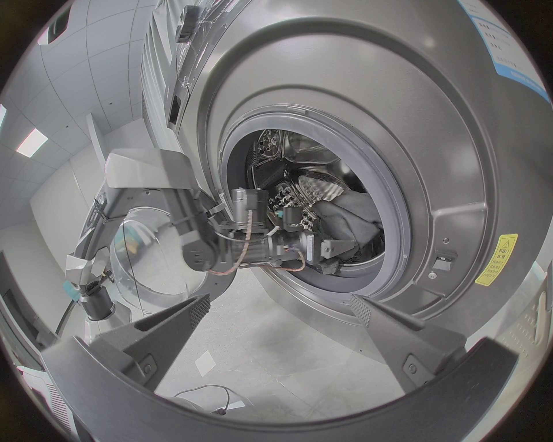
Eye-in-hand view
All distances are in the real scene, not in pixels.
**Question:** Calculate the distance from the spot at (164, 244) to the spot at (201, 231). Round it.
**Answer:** 9 inches

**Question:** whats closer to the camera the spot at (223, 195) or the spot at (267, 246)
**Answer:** the spot at (267, 246)

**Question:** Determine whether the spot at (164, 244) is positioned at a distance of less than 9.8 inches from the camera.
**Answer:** no

